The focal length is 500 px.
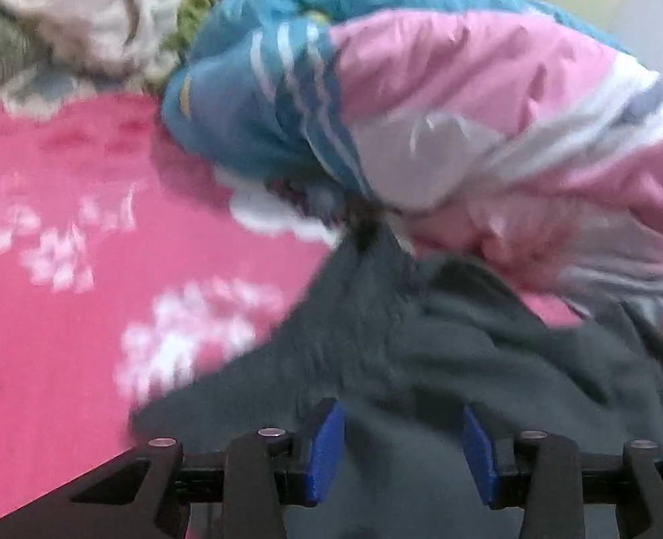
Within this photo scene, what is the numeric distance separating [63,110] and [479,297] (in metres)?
0.52

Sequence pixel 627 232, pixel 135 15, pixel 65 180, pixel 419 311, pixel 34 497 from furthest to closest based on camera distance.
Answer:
pixel 135 15, pixel 627 232, pixel 65 180, pixel 419 311, pixel 34 497

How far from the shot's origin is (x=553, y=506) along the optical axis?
6.9 centimetres

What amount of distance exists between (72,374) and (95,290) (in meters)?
0.08

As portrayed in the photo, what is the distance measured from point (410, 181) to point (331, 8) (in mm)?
252

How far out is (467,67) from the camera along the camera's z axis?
40.3cm

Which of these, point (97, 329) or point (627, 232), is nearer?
point (97, 329)

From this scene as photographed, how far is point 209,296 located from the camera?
12.39 inches

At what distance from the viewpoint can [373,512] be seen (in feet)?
0.61

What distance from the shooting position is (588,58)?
0.41 meters

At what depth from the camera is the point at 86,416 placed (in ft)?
0.65

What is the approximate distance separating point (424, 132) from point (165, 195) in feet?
0.78

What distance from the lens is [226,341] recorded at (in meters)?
0.28

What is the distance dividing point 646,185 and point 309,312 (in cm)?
37.3

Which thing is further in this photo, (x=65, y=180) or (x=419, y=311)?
(x=65, y=180)

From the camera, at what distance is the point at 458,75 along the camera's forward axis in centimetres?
40.7

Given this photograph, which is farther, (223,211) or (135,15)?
(135,15)

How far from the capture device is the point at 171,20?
661mm

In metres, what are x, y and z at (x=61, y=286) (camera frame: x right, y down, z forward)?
(-0.164, 0.008, 0.271)

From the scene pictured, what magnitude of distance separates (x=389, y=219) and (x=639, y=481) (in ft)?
1.54

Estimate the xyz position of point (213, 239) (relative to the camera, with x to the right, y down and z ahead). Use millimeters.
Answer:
(-94, -24, 388)

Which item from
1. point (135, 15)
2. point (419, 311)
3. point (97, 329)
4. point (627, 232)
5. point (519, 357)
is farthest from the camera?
point (135, 15)

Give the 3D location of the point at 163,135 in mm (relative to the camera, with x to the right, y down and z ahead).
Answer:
(-204, -160, 563)
